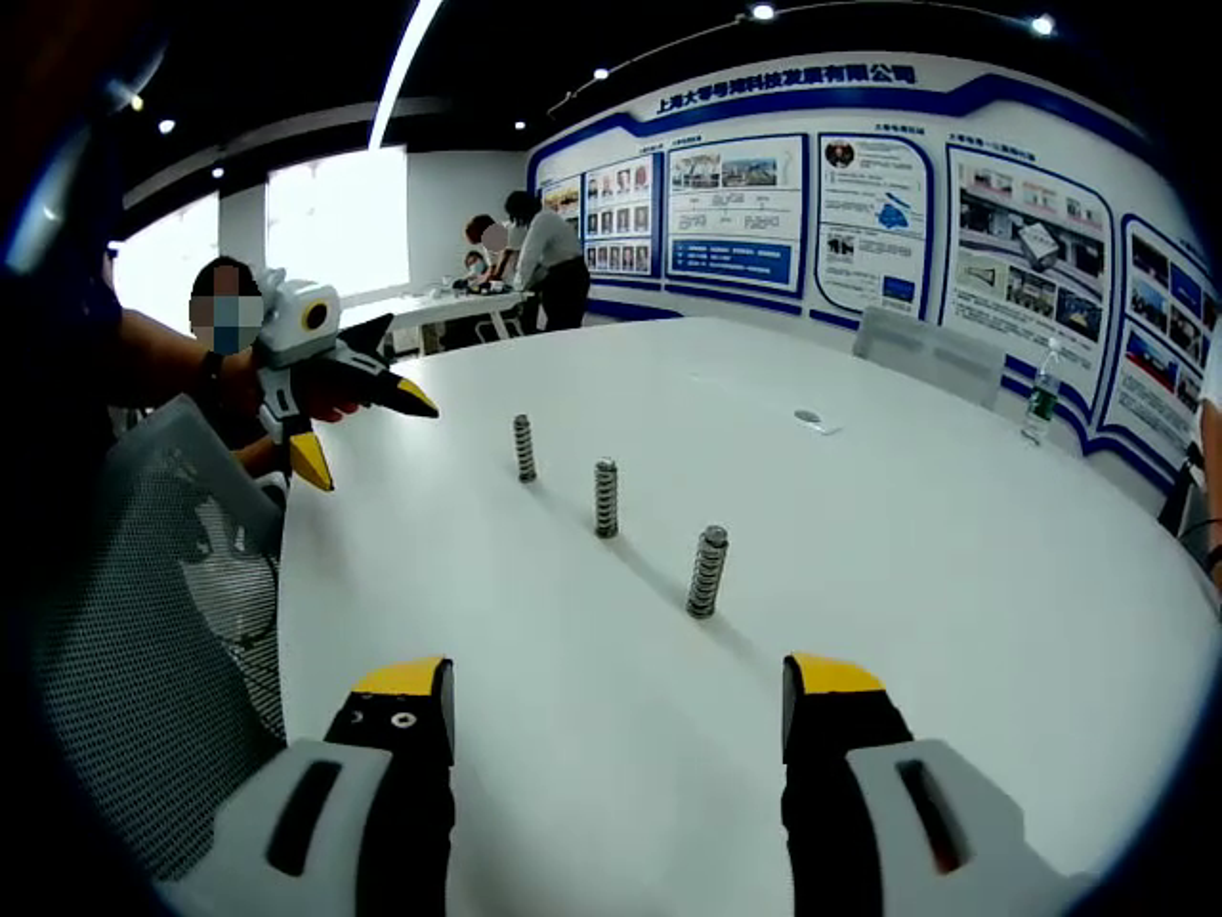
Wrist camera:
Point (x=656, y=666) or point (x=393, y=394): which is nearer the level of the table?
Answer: Point (x=656, y=666)
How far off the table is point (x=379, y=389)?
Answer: 3.5 in
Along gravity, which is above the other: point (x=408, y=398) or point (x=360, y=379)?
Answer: Point (x=360, y=379)
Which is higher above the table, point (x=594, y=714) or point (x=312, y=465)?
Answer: Point (x=312, y=465)
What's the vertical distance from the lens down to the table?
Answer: 7.1 in
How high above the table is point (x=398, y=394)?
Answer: 3.2 in
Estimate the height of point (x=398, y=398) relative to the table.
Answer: 3.0 in
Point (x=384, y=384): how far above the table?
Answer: 3.6 in
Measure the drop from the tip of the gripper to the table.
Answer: 2.5 in
